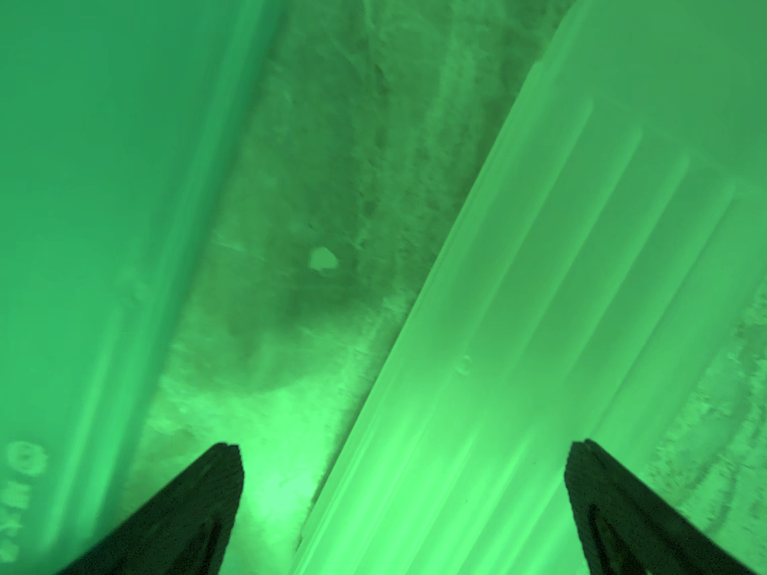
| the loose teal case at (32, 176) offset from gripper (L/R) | Left by 100 mm |
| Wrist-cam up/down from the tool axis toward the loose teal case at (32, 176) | Up |
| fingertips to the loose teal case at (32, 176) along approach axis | 32 mm |
